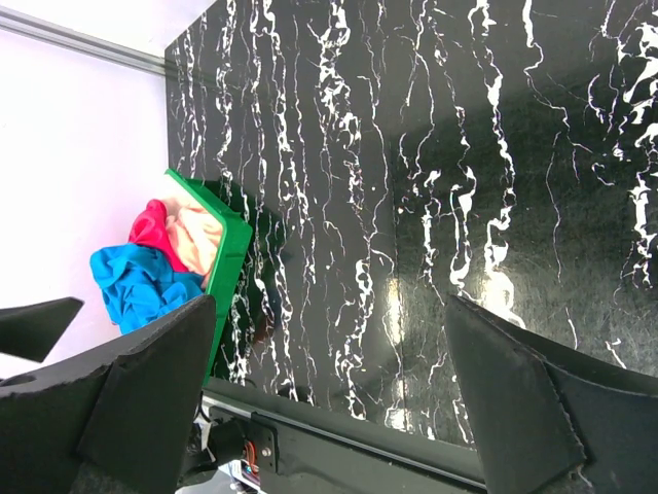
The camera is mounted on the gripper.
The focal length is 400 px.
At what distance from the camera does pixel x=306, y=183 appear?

Approx. 22.7 in.

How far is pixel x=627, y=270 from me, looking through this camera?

Approx. 12.5 in.

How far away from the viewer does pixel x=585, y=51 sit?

Approx. 13.2 in.

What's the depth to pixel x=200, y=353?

Approx. 5.2 in.

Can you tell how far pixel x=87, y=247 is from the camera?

Approx. 32.0 in.

